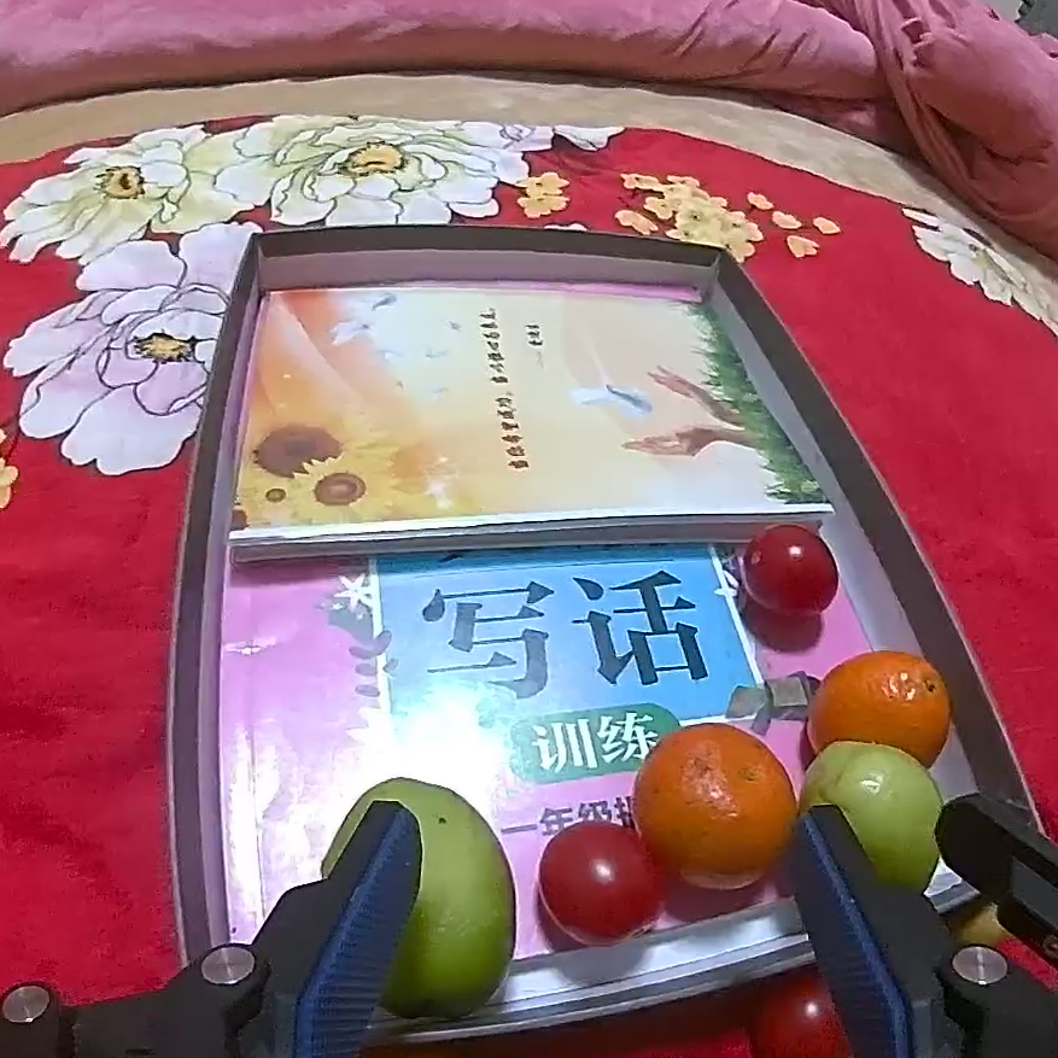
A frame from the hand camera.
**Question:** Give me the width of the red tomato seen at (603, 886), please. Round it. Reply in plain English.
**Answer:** The red tomato seen at (603, 886) is roughly 0.03 meters across.

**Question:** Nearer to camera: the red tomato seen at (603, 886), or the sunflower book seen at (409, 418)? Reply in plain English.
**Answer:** Comparing the red tomato seen at (603, 886) and the sunflower book seen at (409, 418), the smaller distance from the camera belongs to the red tomato.

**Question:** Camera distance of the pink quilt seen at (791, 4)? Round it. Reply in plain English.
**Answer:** The depth of the pink quilt is 0.55 meters.

